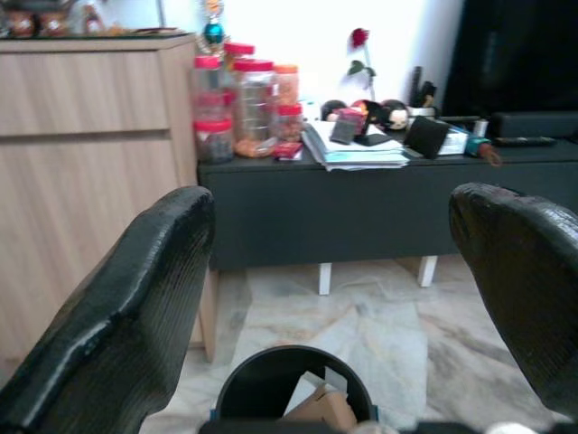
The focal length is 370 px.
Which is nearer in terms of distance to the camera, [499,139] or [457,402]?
[457,402]

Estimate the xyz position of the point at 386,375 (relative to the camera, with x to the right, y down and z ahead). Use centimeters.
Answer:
(28.7, 46.9, 103.8)

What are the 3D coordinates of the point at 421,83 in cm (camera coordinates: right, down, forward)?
(48.8, -46.2, 130.8)

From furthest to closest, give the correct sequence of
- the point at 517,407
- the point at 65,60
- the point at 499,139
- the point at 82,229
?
the point at 499,139 → the point at 517,407 → the point at 82,229 → the point at 65,60

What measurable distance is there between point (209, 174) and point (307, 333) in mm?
602

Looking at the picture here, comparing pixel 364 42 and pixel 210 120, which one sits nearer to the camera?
pixel 210 120

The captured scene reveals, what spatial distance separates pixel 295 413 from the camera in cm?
75.9

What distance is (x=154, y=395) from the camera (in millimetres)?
69

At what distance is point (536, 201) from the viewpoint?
7.6 centimetres

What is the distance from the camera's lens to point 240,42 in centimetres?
120.2

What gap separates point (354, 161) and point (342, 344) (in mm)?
577

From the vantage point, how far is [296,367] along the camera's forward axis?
0.810 m

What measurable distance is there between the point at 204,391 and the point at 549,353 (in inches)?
42.16

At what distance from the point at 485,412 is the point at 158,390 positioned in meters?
1.135

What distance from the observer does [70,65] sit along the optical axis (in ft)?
2.214

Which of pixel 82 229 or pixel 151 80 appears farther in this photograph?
pixel 82 229

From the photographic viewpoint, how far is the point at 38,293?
2.975 ft

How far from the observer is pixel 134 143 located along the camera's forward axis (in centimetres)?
75.6

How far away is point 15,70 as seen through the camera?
0.669 metres

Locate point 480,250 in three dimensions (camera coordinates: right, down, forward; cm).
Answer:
(4.8, 0.9, 8.9)

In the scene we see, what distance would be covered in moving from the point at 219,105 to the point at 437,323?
38.64 inches

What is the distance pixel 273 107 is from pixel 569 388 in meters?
1.031

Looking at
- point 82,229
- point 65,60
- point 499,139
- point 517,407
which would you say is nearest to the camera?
point 65,60
